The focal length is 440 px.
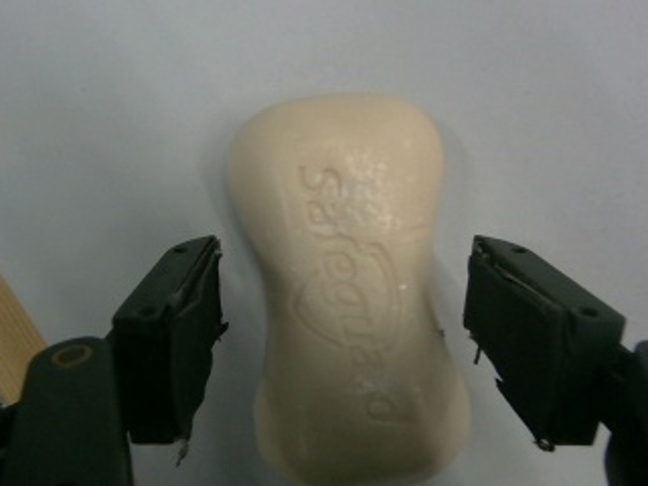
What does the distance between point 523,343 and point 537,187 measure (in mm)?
66

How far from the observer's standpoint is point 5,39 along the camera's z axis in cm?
12.0

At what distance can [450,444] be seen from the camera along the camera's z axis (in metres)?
0.085

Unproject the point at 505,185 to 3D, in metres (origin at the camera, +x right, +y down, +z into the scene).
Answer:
(0.052, -0.017, 0.128)

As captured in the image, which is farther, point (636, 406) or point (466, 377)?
point (466, 377)

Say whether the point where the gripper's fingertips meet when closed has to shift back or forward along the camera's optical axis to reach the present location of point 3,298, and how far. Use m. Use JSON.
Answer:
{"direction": "forward", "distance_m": 0.020}

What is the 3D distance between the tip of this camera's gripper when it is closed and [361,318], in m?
0.032

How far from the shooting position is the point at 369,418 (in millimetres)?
81

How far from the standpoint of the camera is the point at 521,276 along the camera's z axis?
82 millimetres

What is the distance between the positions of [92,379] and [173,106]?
0.086 m

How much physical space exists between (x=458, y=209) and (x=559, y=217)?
0.030 m

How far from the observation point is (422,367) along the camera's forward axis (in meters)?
0.083

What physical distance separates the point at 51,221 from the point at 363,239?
95mm

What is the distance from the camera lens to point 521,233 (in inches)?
5.07

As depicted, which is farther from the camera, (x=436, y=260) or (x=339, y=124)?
(x=436, y=260)

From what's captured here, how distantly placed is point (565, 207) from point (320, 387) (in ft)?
0.304

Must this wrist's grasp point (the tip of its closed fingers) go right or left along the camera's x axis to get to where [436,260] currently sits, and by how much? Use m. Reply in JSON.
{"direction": "right", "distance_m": 0.028}

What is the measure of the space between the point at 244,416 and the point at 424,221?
0.266ft

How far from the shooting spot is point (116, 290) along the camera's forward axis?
12.4cm

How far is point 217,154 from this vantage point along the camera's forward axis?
0.125 metres

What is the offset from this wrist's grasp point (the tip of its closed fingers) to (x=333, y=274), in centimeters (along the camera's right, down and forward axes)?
(-0.3, -0.1, -3.1)

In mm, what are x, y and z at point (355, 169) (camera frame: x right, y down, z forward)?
(6, -14, 81)

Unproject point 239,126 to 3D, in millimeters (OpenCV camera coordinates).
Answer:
(-24, -33, 125)

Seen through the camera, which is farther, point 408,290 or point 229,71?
point 229,71

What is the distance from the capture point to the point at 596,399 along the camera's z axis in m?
0.070
